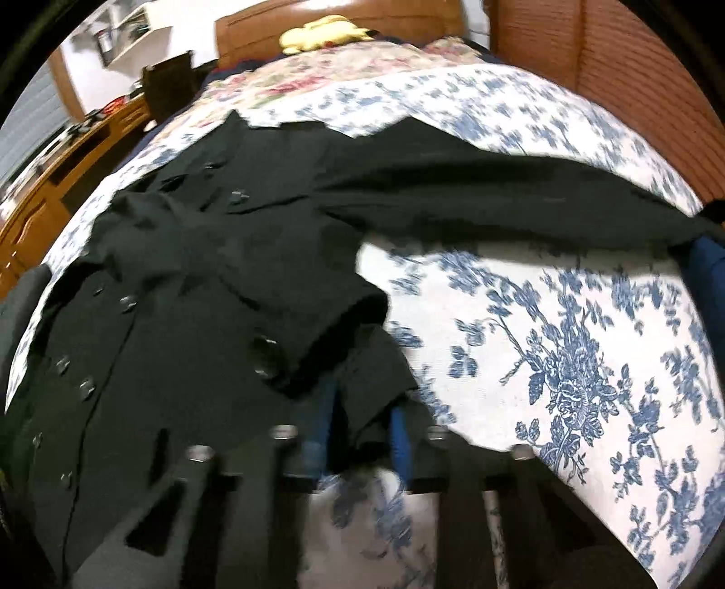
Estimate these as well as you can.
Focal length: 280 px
Operator: What distance is there between the point at (x=524, y=277) and the point at (x=207, y=196) in centimeters?
Robot: They're about 33.8cm apart.
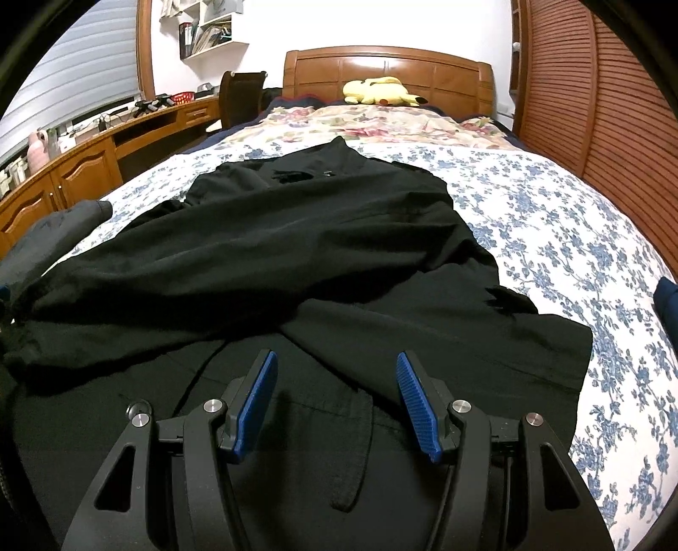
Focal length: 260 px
Operator: What distance is there between the point at (x=391, y=113) and the point at (x=388, y=239) in centimeters?
Robot: They're about 113.7cm apart.
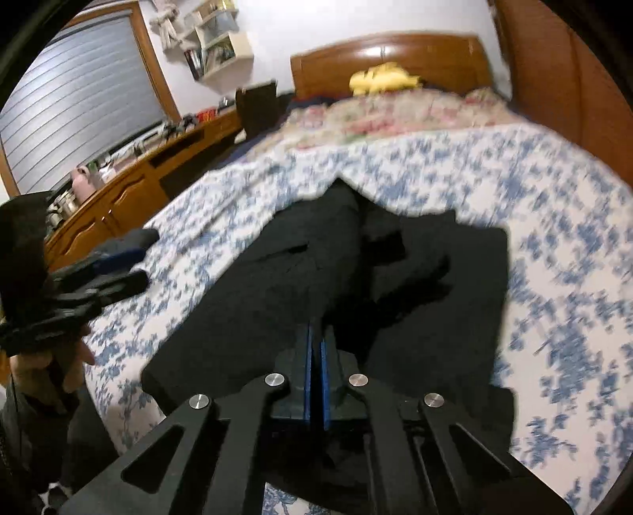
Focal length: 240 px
Operator: What distance is there between the point at (x=158, y=101) and the point at (x=192, y=106) in centimeters?
Robot: They're about 34.1cm apart.
